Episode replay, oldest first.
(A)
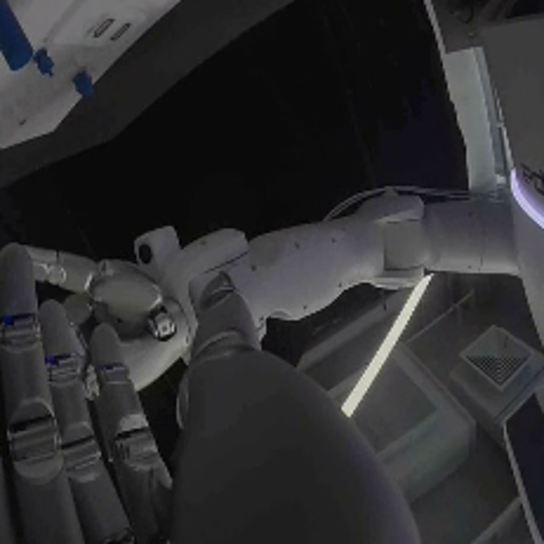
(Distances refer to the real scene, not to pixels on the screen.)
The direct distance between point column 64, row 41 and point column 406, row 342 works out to 325 centimetres.
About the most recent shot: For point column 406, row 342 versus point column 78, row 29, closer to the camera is point column 78, row 29.
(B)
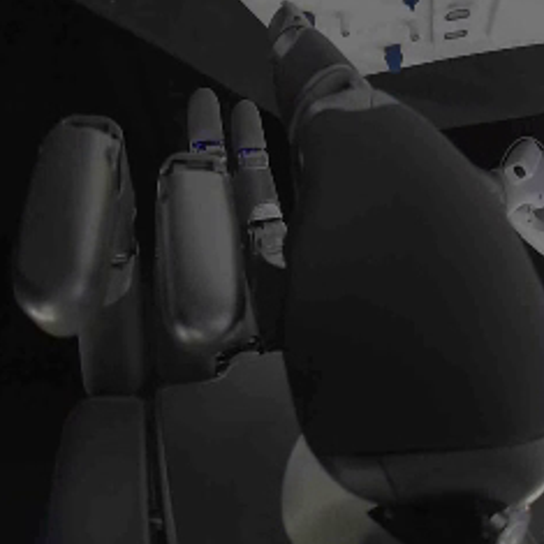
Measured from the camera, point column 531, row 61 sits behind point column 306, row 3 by 7 centimetres.
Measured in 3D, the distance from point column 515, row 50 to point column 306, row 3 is 29 centimetres.
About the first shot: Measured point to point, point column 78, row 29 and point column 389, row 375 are 294 centimetres apart.
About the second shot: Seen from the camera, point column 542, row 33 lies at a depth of 22 centimetres.
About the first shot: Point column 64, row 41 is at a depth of 22 centimetres.
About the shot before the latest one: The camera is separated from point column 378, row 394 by 262 centimetres.
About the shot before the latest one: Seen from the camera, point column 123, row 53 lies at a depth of 37 centimetres.
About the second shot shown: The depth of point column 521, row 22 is 20 centimetres.
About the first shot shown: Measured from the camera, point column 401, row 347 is 297 centimetres away.
